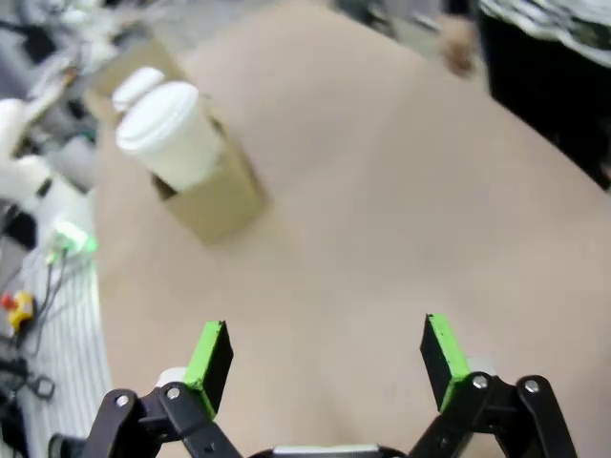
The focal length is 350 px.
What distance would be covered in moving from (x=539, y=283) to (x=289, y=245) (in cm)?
25.6

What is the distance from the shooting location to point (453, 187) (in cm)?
34.3

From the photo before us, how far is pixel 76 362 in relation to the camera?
58.2cm

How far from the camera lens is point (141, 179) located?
544 millimetres

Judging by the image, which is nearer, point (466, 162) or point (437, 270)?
point (437, 270)

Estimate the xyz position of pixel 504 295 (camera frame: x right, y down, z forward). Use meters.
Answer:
(0.177, 0.051, 0.272)

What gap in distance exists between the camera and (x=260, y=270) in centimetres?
37.0

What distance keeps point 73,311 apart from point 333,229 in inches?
25.61

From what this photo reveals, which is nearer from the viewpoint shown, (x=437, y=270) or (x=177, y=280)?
(x=437, y=270)

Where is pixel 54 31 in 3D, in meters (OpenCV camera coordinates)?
(-1.918, -1.582, 1.807)

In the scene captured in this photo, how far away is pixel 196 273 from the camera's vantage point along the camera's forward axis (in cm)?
39.8

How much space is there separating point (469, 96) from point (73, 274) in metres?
0.894

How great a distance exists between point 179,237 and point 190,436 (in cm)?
39.2

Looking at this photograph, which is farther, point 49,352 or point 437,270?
point 49,352

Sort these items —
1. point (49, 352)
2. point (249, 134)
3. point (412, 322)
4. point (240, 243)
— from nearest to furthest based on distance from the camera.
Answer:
point (412, 322) → point (240, 243) → point (249, 134) → point (49, 352)

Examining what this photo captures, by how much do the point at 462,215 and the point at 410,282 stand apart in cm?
8.9

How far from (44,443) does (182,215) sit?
2.133 ft

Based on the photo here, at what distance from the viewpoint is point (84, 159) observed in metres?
1.937

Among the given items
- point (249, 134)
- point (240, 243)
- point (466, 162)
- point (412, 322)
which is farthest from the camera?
point (249, 134)

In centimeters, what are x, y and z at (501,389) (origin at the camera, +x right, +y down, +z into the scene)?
(6.0, 4.7, 8.8)

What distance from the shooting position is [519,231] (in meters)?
0.293

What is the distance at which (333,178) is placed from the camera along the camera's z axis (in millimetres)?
400

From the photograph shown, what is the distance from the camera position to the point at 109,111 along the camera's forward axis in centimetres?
39.4
